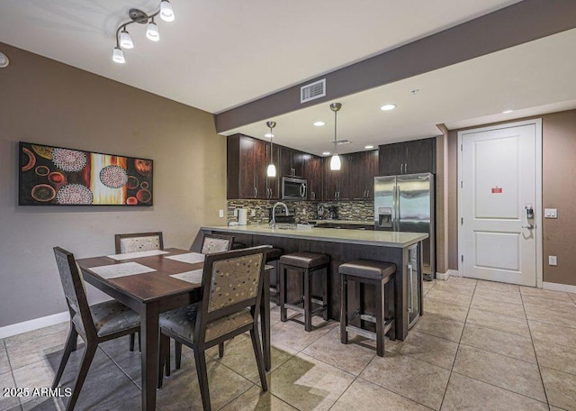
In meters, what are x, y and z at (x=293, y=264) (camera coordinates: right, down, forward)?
(0.06, 0.59, 2.73)

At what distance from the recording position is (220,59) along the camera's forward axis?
106 inches

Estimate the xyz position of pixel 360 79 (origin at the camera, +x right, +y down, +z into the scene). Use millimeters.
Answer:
(717, -1243, 2688)

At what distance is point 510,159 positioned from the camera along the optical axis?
413cm

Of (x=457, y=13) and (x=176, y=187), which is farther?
(x=176, y=187)

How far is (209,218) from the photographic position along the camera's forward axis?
13.8 feet

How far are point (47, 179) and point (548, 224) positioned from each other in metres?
6.19

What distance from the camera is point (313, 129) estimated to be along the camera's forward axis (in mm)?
4027

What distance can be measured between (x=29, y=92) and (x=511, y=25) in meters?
4.16

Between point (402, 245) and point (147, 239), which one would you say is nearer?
point (402, 245)

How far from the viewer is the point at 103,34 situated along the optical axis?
234cm

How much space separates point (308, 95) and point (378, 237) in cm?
175

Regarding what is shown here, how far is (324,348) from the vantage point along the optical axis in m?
2.31

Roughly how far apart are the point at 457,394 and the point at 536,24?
2533 millimetres

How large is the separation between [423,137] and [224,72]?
3.31m

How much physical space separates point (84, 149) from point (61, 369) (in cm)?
217

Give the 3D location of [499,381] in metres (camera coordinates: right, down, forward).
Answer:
(1.43, 1.20, 1.84)

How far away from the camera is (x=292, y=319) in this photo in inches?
113

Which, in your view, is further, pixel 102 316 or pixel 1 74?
pixel 1 74

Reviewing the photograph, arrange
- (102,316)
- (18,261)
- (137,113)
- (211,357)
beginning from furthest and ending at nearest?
(137,113) → (18,261) → (211,357) → (102,316)

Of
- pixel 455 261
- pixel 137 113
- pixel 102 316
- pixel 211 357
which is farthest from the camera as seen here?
pixel 455 261

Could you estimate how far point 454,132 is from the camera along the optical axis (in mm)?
4594

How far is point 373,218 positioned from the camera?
566 cm
